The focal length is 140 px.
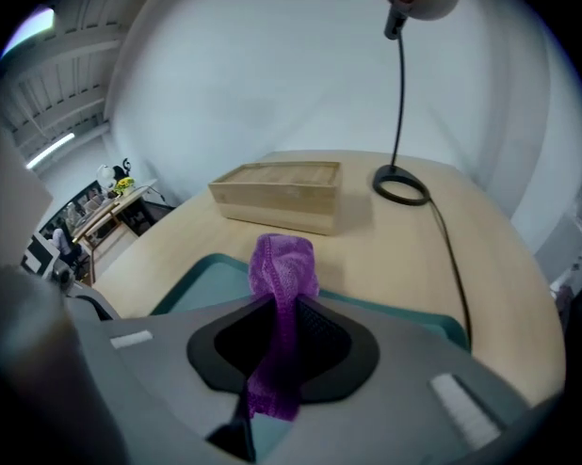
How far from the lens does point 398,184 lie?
1.000 ft

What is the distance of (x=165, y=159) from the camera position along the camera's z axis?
116.4cm

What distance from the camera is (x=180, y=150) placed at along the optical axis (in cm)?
99.4

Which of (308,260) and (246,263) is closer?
(308,260)

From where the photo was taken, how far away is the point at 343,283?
0.504ft

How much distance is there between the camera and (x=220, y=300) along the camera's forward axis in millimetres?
151

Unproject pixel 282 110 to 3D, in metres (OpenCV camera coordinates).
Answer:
(-0.038, -0.617, 0.577)

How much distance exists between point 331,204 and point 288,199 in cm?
5.9

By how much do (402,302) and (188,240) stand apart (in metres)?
0.35

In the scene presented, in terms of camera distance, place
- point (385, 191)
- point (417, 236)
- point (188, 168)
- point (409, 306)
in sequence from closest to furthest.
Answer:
point (409, 306), point (417, 236), point (385, 191), point (188, 168)

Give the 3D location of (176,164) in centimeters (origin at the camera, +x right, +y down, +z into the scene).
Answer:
(-120.6, -70.9, 114.7)

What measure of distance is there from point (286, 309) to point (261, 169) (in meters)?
0.26

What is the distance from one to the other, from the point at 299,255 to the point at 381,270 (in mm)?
116

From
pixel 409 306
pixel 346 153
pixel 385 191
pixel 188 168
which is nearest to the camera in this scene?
pixel 409 306

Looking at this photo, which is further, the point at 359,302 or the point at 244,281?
the point at 244,281

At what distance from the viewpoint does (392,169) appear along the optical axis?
335mm

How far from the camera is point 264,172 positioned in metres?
0.25

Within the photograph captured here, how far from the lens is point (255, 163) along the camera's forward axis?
291 mm

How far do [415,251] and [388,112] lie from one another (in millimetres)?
646

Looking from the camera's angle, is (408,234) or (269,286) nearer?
(269,286)

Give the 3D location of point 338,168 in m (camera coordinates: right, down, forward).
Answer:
(0.077, -0.103, 0.208)

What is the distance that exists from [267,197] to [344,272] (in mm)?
146

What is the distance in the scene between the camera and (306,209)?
190 millimetres
